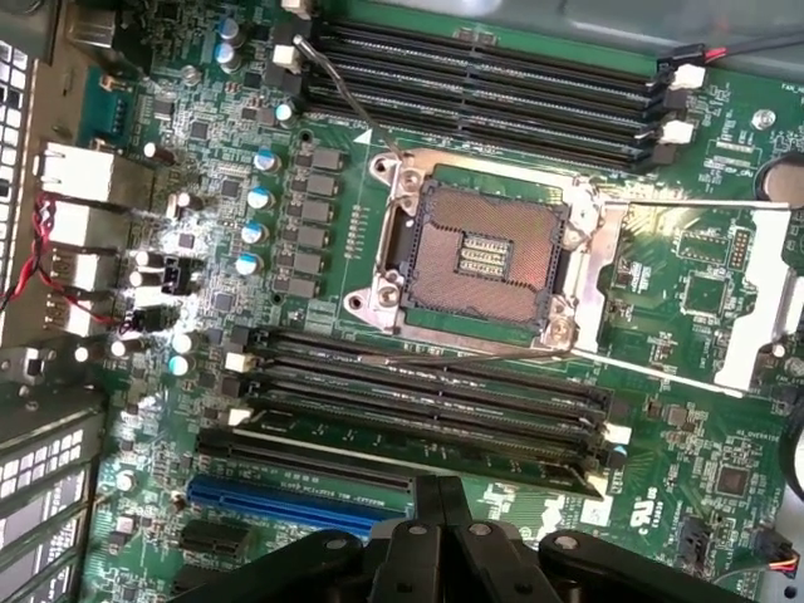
Prompt: Is the measured width of the processor chip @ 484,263 above 2.8 centimeters?
Response: Yes

Prompt: Along the camera's axes, how far is it from the processor chip @ 484,263 to the CPU socket @ 461,251 in each of left/right, up/down and forward/back? Measure in cm.
Response: Left: 1 centimeter; up: 0 centimeters; back: 0 centimeters

